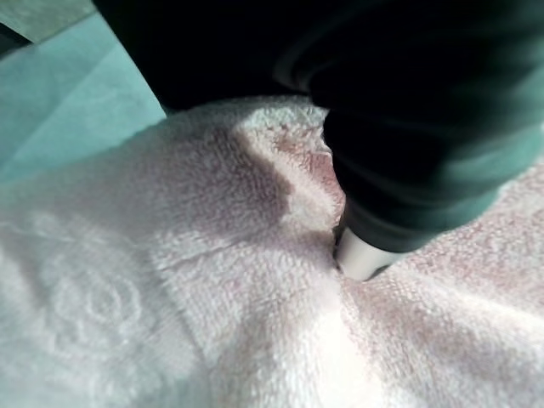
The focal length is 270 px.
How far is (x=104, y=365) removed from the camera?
4.64 inches

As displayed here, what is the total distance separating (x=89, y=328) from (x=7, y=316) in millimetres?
39

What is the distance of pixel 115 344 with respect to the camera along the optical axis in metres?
0.118

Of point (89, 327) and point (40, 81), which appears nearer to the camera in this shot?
point (89, 327)

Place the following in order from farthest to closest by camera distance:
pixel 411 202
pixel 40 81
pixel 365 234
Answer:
pixel 40 81, pixel 365 234, pixel 411 202

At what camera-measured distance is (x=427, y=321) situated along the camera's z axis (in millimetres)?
94

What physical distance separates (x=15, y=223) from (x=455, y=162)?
179 millimetres

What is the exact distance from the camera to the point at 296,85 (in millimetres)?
70

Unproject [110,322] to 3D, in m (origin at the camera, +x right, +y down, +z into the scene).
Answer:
(-0.075, 0.046, 0.119)

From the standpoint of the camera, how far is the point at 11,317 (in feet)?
0.398

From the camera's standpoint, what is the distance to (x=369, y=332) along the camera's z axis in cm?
9.6

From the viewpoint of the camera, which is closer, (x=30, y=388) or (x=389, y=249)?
(x=389, y=249)

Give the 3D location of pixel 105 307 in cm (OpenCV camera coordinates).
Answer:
(-7.7, 3.9, 12.0)

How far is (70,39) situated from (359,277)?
256 millimetres

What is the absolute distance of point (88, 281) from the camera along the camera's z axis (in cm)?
12.3

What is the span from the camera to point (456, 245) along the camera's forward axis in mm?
98
